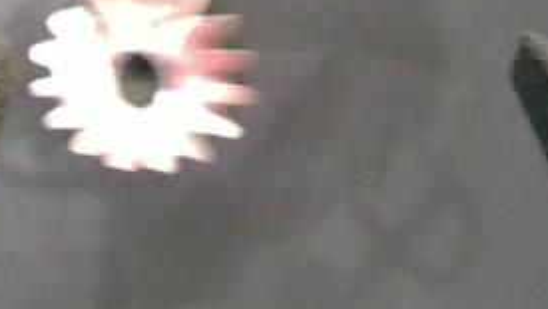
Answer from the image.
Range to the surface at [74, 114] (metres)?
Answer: 0.153 metres.
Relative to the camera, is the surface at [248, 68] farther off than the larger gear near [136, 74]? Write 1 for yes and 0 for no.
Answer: 1
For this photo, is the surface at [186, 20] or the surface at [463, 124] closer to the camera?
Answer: The surface at [186, 20].
